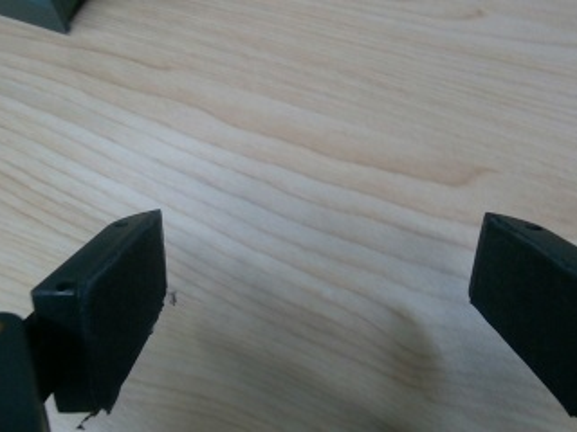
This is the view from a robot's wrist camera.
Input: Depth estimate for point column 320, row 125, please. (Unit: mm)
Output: 153
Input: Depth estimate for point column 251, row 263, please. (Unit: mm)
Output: 124
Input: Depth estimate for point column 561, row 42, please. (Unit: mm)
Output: 184
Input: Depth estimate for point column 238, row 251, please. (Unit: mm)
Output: 126
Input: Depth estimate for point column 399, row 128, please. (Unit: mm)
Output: 154
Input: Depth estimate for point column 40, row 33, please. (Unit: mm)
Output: 177
